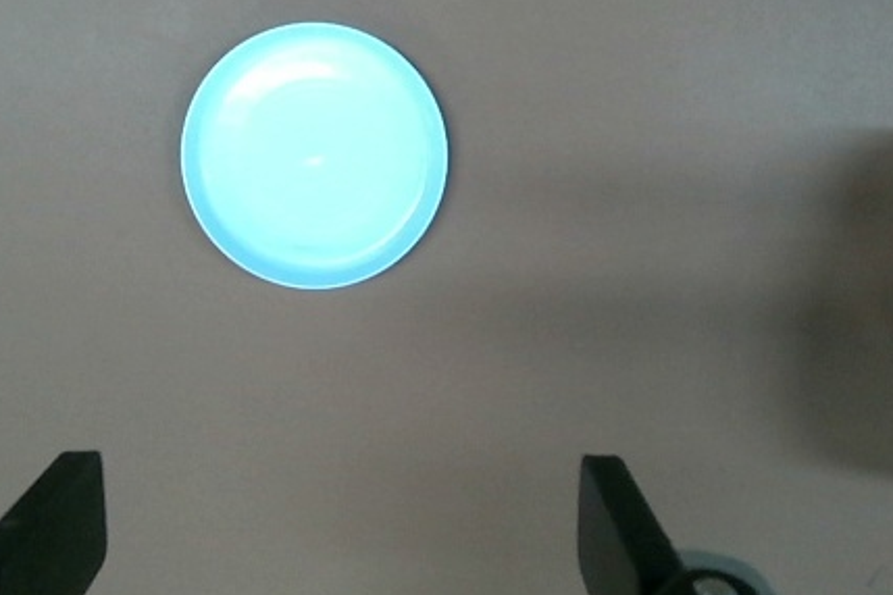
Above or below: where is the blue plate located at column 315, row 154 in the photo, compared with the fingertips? In the photo, the blue plate located at column 315, row 154 is above the fingertips.
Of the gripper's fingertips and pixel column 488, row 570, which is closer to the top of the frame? The gripper's fingertips are nearer the top of the frame than pixel column 488, row 570.
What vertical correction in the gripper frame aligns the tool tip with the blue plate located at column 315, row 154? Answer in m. Shift 0.055 m up.
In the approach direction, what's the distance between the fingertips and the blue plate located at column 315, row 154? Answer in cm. Looks like 41.8 cm.
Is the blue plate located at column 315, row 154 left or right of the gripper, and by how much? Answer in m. It's 0.045 m left.
